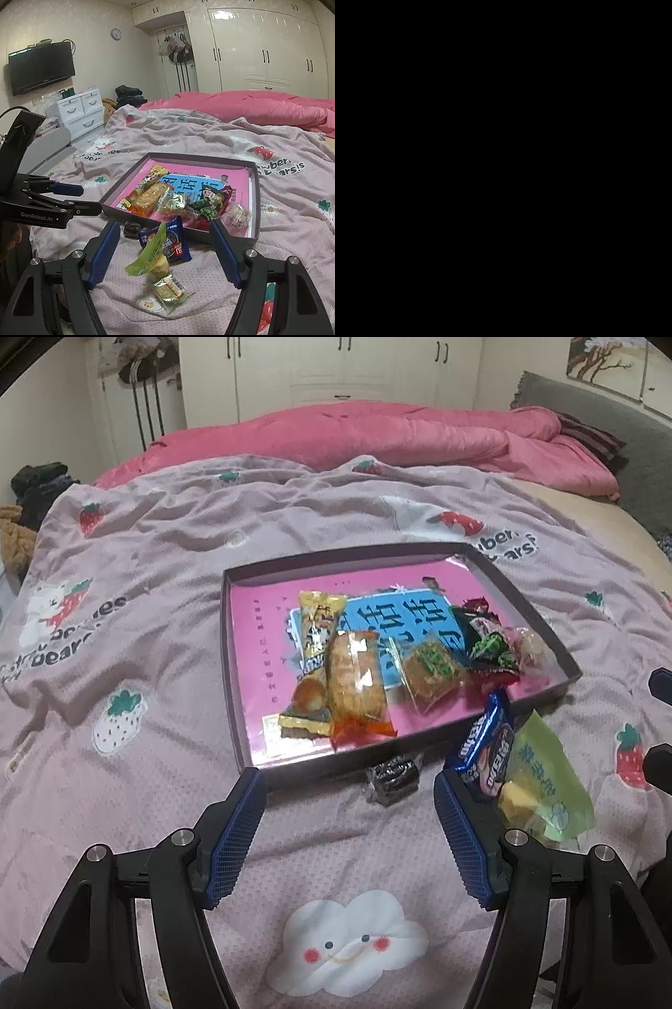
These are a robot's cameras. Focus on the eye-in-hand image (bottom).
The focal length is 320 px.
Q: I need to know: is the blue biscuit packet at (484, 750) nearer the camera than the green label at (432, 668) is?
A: Yes
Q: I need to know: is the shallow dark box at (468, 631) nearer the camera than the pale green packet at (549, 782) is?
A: No
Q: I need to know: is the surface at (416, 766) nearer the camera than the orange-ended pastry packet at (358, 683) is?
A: Yes
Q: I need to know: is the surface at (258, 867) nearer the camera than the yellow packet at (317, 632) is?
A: Yes
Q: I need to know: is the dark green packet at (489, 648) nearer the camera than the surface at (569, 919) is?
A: No
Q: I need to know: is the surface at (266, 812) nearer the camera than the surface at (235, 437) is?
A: Yes
